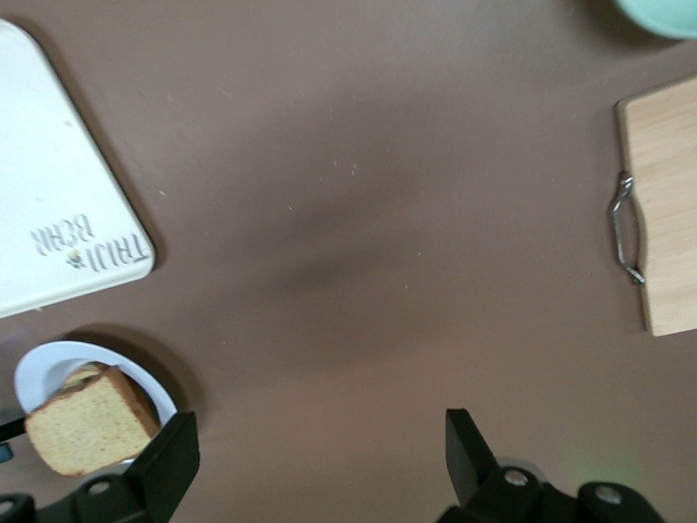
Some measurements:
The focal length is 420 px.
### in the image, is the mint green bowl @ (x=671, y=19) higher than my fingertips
yes

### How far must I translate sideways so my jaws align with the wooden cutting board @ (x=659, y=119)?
right: 260 mm

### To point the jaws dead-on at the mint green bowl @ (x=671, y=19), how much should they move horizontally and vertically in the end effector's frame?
right: 233 mm, up: 212 mm

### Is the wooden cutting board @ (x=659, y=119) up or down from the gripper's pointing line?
up

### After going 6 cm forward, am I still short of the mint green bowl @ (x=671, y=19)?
yes

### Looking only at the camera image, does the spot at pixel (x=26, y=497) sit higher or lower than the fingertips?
lower

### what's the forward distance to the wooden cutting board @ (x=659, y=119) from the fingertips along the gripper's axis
187 mm

